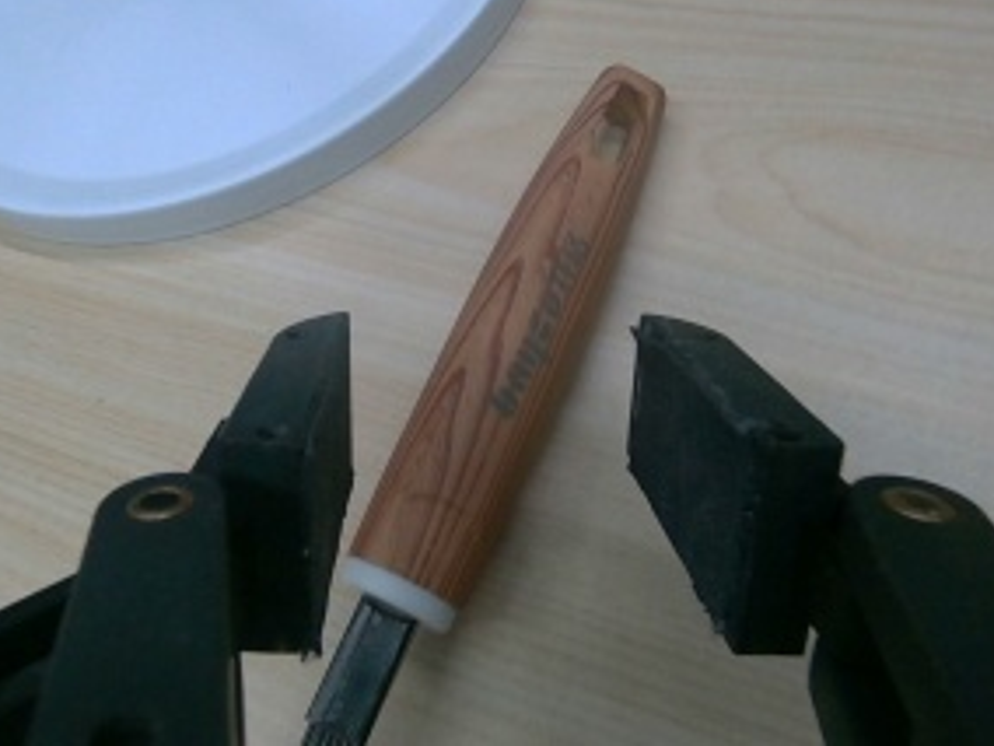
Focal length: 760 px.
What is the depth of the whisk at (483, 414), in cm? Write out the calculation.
True size ≈ 2.2 cm
Edges: (424, 386), (538, 441)
Size in the image = √((538 - 424)² + (441 - 386)²) = 127 px
Distance = focal length · true size / size in the image = 760 · 2.2 / 127 = 13.2 cm
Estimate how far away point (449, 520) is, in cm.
12.3
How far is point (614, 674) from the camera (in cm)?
12.7
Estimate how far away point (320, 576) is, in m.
0.08
